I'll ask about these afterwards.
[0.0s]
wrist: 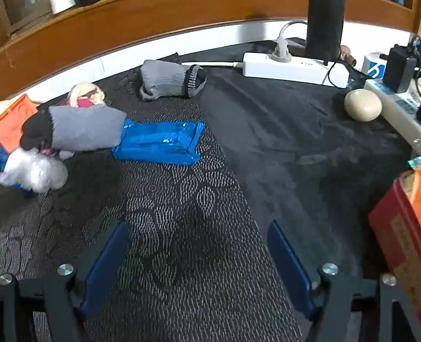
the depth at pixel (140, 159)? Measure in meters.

0.241

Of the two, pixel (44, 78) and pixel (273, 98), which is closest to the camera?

pixel (273, 98)

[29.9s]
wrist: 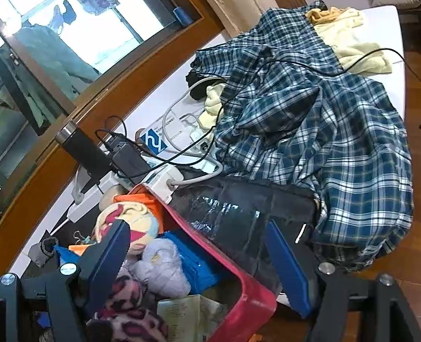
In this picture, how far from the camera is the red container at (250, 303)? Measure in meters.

0.128

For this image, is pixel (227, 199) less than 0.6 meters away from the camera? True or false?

true

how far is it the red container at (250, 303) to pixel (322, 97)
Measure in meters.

0.233

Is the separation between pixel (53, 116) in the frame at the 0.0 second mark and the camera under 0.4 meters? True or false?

true

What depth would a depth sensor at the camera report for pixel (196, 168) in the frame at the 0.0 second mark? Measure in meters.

0.234

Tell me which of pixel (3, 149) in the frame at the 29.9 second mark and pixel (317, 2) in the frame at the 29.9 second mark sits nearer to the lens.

pixel (317, 2) in the frame at the 29.9 second mark

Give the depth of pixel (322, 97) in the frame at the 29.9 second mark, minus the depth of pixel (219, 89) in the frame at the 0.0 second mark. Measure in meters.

-0.091

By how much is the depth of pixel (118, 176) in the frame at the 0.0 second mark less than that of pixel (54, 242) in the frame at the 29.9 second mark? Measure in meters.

0.243

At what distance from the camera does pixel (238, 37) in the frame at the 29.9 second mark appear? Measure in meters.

0.701

